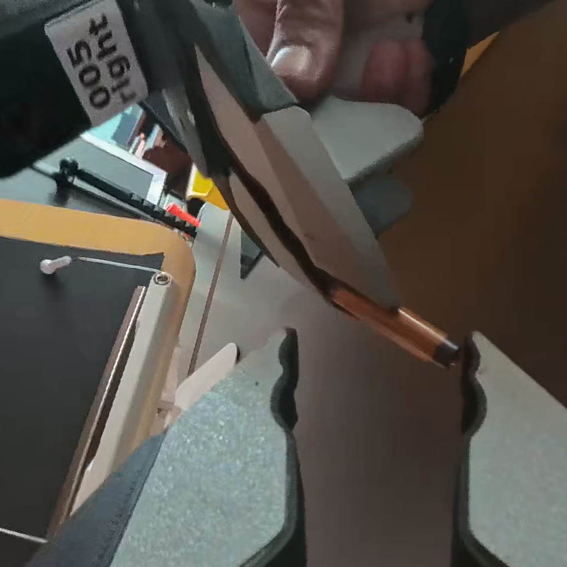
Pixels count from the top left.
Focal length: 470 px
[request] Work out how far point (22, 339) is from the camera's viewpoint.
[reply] about 14.8in
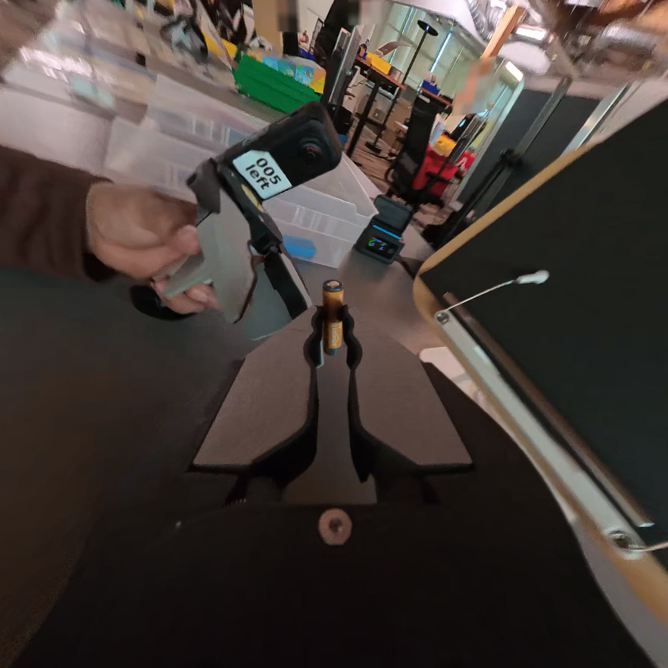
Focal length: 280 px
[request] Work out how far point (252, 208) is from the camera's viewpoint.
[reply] about 8.1in
